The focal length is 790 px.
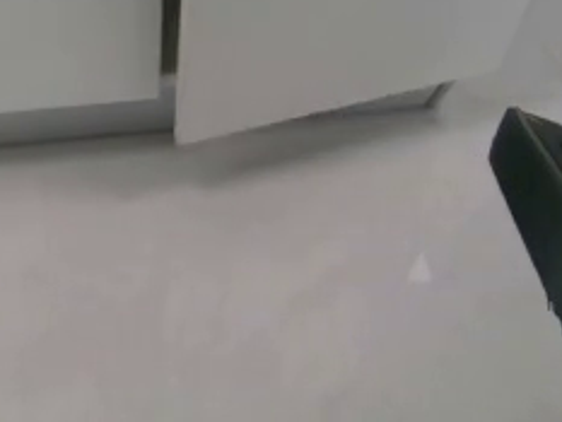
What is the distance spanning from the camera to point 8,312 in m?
0.788

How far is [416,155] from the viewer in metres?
0.999

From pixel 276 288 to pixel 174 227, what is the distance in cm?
13.0

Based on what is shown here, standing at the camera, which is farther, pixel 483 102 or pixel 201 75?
pixel 483 102

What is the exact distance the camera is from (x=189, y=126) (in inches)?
35.03

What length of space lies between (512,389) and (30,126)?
0.587 m

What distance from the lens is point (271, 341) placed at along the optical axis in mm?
818

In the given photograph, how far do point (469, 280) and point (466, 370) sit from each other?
0.106m

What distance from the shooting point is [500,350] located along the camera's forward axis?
856 mm

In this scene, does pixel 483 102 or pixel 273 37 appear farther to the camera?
pixel 483 102

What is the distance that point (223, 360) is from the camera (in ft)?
2.614

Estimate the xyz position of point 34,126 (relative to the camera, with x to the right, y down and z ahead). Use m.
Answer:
(-0.289, -0.098, 0.903)

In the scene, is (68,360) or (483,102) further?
(483,102)

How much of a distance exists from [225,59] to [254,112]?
93 millimetres

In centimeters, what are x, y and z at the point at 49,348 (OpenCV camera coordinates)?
(-23.1, 13.8, 77.4)

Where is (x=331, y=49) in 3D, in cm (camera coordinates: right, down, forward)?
(5.0, -17.0, 85.1)

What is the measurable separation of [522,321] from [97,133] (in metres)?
0.514

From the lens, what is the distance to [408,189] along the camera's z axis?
965 mm

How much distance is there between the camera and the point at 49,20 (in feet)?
2.382

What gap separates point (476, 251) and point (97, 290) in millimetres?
418

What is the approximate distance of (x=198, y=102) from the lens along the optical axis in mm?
865
